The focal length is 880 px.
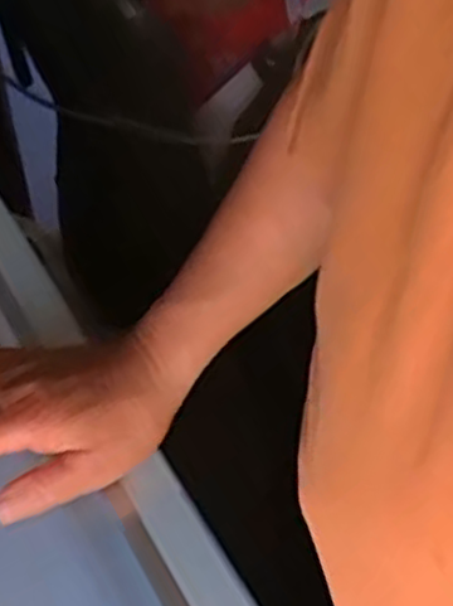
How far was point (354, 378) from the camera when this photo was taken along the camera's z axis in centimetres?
30.1

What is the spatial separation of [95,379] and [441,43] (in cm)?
25.9

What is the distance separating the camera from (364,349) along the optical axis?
0.298 m

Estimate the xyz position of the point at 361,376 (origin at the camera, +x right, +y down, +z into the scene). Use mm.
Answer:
(46, 25, 297)

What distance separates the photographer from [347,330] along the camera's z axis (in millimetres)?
308

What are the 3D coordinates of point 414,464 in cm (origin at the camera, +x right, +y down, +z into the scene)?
(5.8, 5.0, 27.3)

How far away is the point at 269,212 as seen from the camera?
1.485ft

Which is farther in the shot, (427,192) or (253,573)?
(253,573)

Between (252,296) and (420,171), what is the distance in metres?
0.211

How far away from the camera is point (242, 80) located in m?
1.139

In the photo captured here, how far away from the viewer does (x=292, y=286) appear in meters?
0.499

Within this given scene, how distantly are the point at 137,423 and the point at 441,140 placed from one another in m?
0.249

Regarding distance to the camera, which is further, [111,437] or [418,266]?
[111,437]

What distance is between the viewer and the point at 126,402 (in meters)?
0.446

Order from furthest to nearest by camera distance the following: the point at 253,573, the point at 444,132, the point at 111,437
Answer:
1. the point at 253,573
2. the point at 111,437
3. the point at 444,132

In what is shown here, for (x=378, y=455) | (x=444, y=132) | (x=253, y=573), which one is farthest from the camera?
(x=253, y=573)

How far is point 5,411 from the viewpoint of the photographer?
0.436 meters

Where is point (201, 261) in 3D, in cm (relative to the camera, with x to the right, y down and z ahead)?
(-1.3, -2.2, 46.5)

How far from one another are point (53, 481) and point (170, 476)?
62 millimetres

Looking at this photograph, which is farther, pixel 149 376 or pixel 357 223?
pixel 149 376

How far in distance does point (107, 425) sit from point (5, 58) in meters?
0.722

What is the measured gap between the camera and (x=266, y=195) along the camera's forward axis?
17.87 inches

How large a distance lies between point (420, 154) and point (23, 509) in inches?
10.76
